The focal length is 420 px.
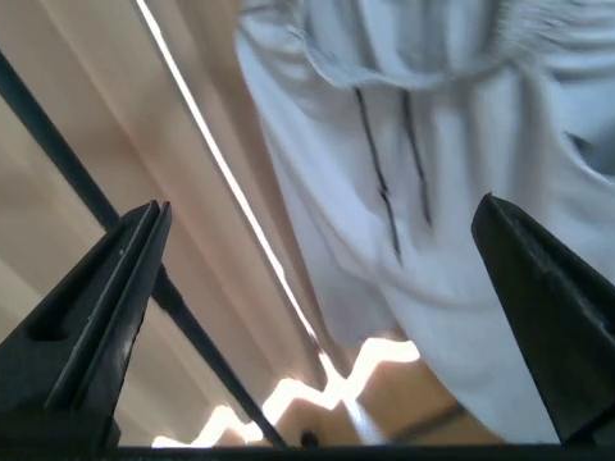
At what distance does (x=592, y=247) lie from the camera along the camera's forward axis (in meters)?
0.321

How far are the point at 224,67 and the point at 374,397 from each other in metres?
0.960

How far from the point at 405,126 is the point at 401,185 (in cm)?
7.6

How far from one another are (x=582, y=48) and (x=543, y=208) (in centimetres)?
10.7

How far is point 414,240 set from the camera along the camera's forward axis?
19.13 inches

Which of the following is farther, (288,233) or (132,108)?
(288,233)

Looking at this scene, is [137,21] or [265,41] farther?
[137,21]

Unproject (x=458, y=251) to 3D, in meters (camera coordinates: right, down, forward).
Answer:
(0.157, 0.022, 0.449)

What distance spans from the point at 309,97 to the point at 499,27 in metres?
0.200

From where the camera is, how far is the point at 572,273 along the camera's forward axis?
11.7cm

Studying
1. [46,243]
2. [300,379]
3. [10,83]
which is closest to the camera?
[10,83]

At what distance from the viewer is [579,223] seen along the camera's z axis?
12.11 inches

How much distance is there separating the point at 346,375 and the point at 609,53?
1108 mm

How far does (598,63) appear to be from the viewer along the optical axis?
0.262 m

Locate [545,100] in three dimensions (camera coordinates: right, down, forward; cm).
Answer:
(15.2, -8.4, 27.4)

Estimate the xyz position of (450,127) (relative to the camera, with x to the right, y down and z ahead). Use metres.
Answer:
(0.114, -0.083, 0.343)

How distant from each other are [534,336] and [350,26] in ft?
1.127

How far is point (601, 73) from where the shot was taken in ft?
0.867

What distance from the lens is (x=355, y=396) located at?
119.6 cm

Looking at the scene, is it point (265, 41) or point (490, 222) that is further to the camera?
point (265, 41)

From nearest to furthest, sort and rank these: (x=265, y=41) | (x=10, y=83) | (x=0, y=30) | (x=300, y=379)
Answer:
(x=10, y=83)
(x=265, y=41)
(x=0, y=30)
(x=300, y=379)

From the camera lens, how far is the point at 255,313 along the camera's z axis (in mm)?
989

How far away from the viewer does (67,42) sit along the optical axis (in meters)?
0.556
